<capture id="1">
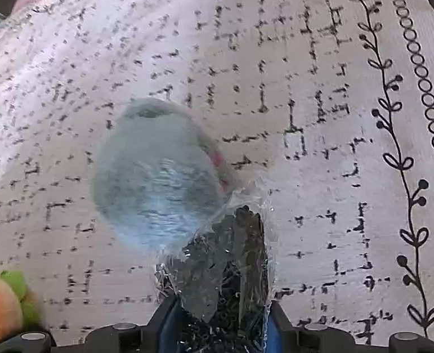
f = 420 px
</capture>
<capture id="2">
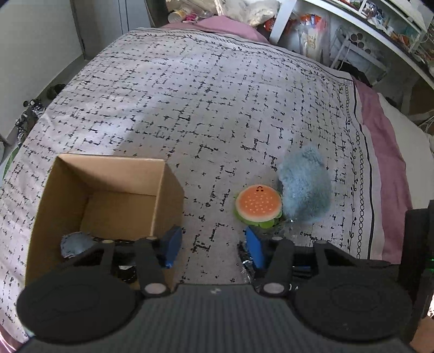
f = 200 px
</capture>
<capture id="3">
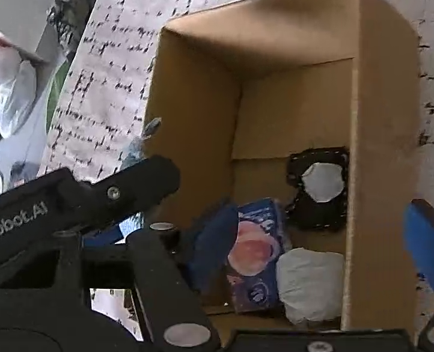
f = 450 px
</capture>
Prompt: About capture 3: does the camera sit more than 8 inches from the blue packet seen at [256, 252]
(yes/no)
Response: yes

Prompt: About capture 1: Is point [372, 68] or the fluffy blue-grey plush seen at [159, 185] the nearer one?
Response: the fluffy blue-grey plush seen at [159, 185]

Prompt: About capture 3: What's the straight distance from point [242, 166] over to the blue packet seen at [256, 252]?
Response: approx. 3.1 inches

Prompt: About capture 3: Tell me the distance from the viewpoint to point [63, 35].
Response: approx. 49.7 inches

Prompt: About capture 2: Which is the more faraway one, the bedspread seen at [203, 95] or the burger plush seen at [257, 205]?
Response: the bedspread

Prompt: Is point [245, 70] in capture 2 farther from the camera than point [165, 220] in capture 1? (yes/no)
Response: yes

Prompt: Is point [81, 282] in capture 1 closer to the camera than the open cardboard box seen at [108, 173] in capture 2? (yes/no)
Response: no

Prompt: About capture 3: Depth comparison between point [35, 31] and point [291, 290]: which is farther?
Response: point [35, 31]

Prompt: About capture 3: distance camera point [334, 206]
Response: approx. 10.9 inches

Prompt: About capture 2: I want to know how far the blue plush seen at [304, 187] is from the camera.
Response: approx. 8.3 inches

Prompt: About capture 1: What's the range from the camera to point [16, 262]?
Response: approx. 13.8 inches

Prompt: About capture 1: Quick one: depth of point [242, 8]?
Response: approx. 14.1 inches

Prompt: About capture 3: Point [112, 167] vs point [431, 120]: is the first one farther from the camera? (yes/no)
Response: yes

